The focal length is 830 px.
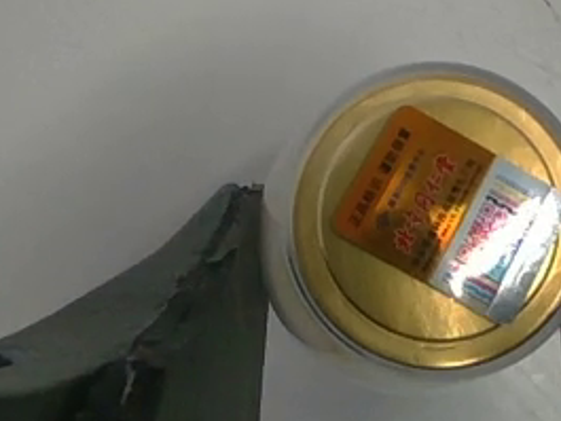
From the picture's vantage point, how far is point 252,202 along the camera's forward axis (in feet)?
0.447

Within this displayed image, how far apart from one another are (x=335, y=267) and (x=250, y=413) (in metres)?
0.029

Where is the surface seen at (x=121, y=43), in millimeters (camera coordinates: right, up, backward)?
(-36, 39, -197)

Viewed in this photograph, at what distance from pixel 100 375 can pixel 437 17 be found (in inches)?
5.76

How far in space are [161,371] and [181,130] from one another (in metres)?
0.122

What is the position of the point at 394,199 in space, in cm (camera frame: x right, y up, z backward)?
(1.4, 0.1, -9.9)

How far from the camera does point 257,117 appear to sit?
0.639 feet

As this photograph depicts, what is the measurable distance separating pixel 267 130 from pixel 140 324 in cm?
11.0

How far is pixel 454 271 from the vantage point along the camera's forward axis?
9.7cm

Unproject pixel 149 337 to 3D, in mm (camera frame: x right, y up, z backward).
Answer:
(-12, -12, -85)

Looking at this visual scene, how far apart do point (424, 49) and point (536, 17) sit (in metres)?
0.030

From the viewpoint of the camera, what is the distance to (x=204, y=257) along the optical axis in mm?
110

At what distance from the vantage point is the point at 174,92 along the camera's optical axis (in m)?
0.196

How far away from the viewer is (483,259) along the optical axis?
0.318ft

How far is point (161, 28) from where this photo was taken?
0.197 meters

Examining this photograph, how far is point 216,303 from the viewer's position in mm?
98

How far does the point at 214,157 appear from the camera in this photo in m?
0.194
